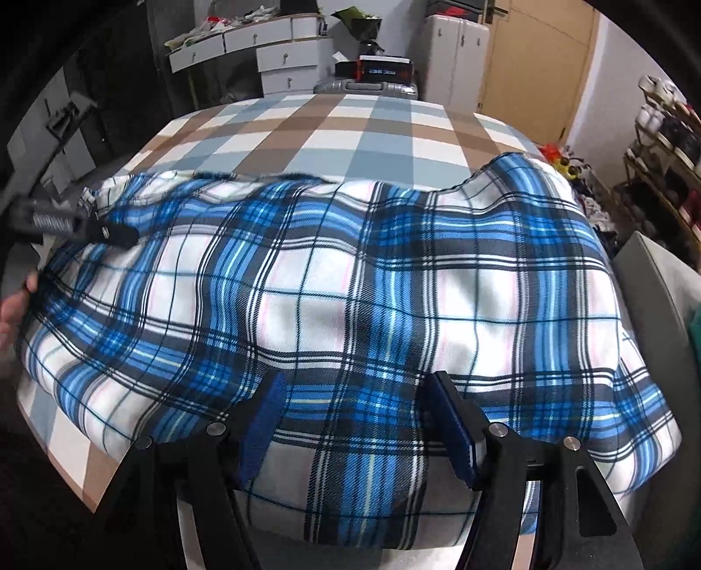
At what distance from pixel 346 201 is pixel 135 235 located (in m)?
0.16

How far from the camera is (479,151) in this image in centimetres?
28.7

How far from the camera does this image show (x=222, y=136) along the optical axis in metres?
0.31

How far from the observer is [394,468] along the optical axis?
88 millimetres

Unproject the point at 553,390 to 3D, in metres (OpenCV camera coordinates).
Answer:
(0.091, 0.040, 0.097)

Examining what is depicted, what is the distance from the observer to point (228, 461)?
0.199ft

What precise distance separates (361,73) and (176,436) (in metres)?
1.27

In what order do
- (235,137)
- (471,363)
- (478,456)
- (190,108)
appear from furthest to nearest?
(190,108), (235,137), (471,363), (478,456)

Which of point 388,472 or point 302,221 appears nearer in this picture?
point 388,472

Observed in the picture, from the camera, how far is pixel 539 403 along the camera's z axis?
0.322 feet

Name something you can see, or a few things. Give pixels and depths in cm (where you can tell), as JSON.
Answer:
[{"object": "checked bed", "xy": [342, 127], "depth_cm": 30.7}, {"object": "grey suitcase", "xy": [368, 88], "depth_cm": 86.9}, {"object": "white cabinet", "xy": [455, 52]}]

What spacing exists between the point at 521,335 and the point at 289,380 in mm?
108

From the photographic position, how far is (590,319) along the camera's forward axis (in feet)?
0.32

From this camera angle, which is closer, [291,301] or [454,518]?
[454,518]

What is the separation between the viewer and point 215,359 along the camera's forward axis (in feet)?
0.38

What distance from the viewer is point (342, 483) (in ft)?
0.28

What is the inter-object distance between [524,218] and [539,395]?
0.09 meters

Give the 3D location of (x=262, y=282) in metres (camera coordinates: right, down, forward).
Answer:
(-0.045, -0.010, 0.121)
